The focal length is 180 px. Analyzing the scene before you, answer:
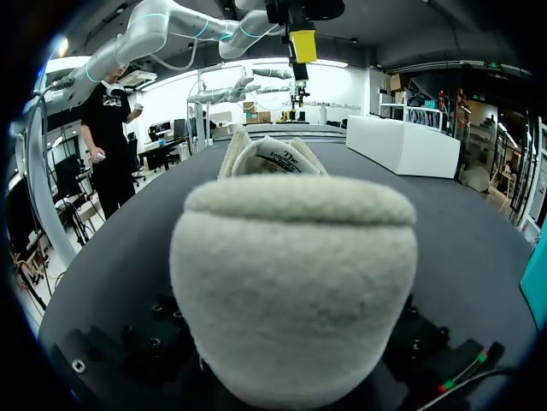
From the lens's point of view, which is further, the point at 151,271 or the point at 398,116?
the point at 398,116

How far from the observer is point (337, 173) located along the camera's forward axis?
1.314 feet

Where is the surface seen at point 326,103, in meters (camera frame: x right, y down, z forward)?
(0.880, -2.373, 3.390)

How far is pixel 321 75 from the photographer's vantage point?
3367mm

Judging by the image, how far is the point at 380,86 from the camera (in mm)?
3481

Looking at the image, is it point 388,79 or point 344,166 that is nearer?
point 344,166

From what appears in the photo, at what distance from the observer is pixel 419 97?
2243 millimetres

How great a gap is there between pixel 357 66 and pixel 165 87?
5249 millimetres

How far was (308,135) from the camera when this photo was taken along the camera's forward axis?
3.724ft

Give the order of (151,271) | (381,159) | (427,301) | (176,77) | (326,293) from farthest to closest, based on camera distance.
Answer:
(176,77)
(381,159)
(151,271)
(427,301)
(326,293)

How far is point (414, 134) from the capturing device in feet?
1.123

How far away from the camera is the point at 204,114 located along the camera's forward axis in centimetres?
179.3

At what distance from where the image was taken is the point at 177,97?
3.442m

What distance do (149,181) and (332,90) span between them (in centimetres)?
462.6

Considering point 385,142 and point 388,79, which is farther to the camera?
point 388,79

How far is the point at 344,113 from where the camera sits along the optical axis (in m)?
3.492

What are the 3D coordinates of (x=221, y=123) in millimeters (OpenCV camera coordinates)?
(-1540, -2081, 3745)

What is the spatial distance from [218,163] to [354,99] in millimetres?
4532

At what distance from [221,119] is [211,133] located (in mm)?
434

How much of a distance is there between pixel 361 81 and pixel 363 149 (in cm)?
458.0

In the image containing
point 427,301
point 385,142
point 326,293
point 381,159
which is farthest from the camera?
point 381,159

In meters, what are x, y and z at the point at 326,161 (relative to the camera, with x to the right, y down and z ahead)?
(0.117, -0.141, 0.492)

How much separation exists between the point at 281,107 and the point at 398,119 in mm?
2961
